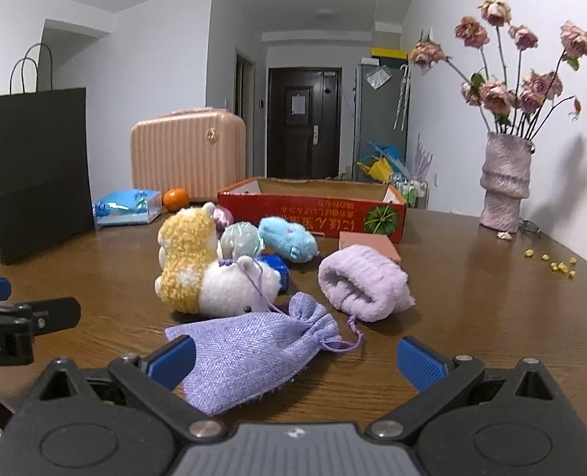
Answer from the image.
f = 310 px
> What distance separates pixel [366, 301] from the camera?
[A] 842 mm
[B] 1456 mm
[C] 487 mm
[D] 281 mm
D
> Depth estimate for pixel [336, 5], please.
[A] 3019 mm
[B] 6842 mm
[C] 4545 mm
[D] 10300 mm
A
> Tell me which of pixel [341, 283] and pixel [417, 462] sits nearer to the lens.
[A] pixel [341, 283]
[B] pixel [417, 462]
B
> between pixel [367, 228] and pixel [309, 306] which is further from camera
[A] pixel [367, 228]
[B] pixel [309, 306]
A
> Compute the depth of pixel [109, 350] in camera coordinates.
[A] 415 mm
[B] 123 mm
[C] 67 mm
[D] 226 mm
D
